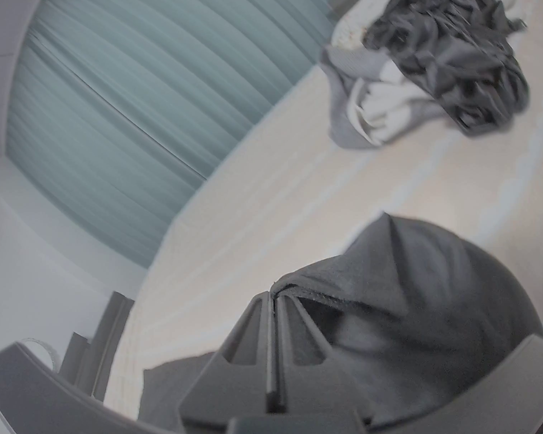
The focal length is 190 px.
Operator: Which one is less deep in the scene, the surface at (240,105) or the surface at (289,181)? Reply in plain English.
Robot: The surface at (289,181), it seems.
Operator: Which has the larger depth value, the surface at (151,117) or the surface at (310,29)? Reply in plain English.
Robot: It would be the surface at (151,117).
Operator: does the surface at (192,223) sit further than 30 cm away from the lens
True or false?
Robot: true
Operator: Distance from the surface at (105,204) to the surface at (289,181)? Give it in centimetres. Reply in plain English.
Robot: The distance is about 205.9 cm.
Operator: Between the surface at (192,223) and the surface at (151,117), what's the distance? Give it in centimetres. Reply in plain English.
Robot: ~102.1 cm
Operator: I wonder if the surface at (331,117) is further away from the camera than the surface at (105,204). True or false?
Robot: false
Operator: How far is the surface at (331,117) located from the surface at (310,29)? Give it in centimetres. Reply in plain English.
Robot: Approximately 133.8 cm.
